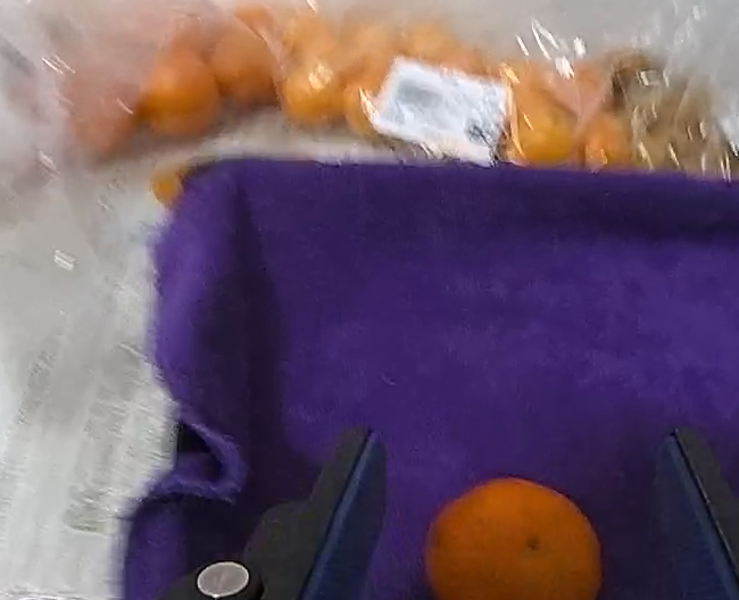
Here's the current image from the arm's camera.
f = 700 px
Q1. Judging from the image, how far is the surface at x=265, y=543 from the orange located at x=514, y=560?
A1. Around 7.6 centimeters.

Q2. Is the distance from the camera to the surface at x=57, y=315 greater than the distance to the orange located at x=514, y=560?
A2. yes

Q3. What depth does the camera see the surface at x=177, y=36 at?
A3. 31.3 centimeters.

